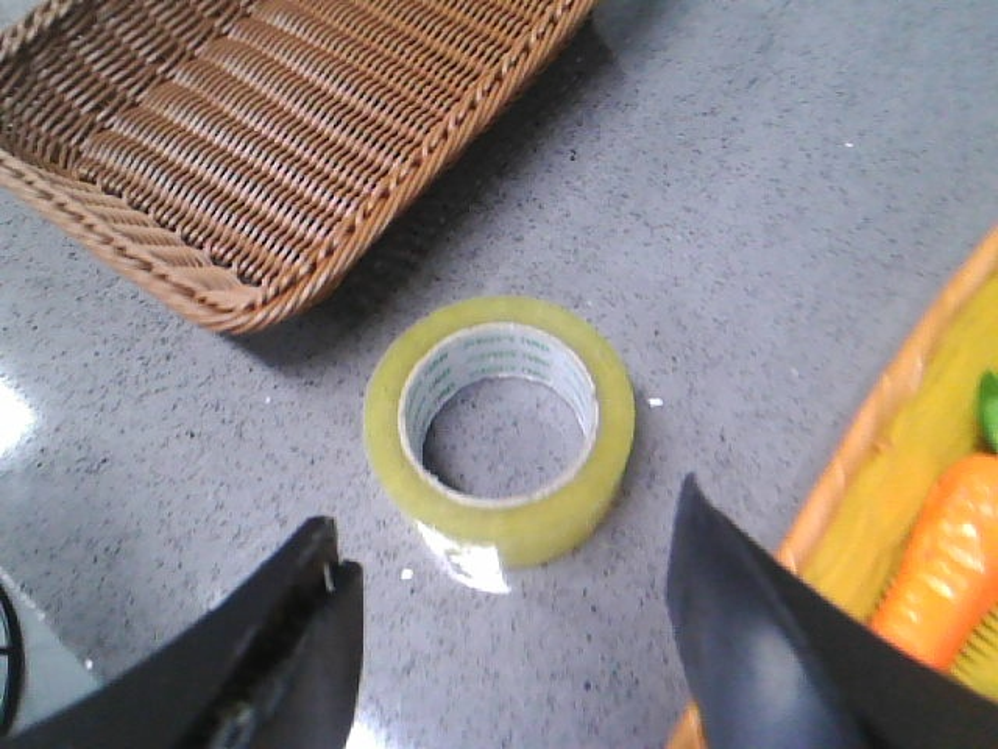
Input: Give me the in-plane correction for aiming the gripper at the brown basket near (226, 147).
A. 15.4 cm to the left / 2.9 cm up B. 15.4 cm to the right / 2.9 cm up C. 15.4 cm to the left / 2.9 cm down D. 15.4 cm to the right / 2.9 cm down
Output: A
Input: From the wrist camera's point of view, how high or low is the toy carrot near (944, 589) relative to the gripper's aim?
A. 10.5 cm down B. 10.5 cm up
Output: A
Input: how far do the fingers have to go forward to get to the brown basket near (226, 147)
A. 34.5 cm B. 61.3 cm
Output: A
Input: How far must the end effector move forward until its tips are level with the tape near (493, 336)?
A. 22.0 cm B. 80.0 cm C. 41.9 cm
Output: A
Input: From the fingertips, how far forward (along the gripper axis) is the toy carrot near (944, 589)?
A. 9.2 cm B. 13.5 cm
Output: B
